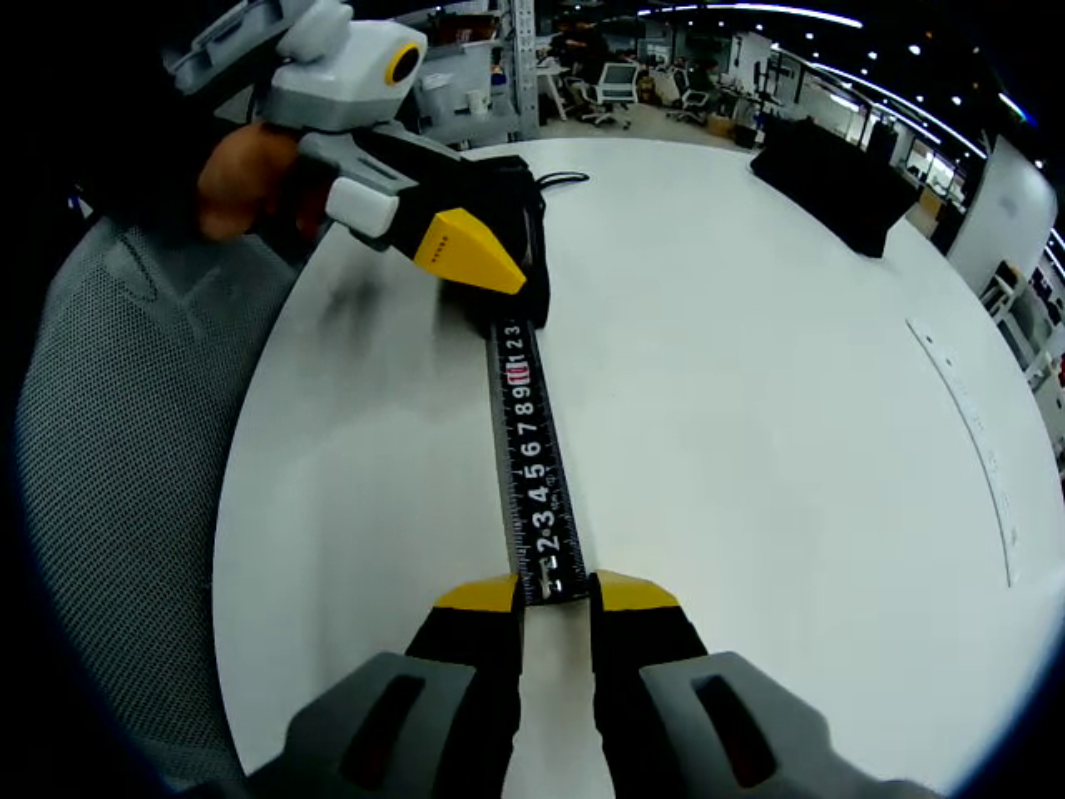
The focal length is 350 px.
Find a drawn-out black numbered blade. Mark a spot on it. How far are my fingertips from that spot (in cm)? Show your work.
Where the fingertips would meet: pixel (556, 570), depth ≈ 12.5 cm
Drawn-out black numbered blade: pixel (541, 528), depth ≈ 12.1 cm
Forward = object depth − fingertip depth = 12.1 − 12.5 = -0.4 cm
Right of the fingertips ≈ -0.6 cm
Down from the fingertips ≈ -1.9 cm
Total distance = √(forward² + right² + down²) = √((-0.4)² + (-0.6)² + (-1.9)²) = 2.0 cm
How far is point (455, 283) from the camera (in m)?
0.223
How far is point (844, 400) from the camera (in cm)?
16.1
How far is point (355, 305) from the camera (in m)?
0.220
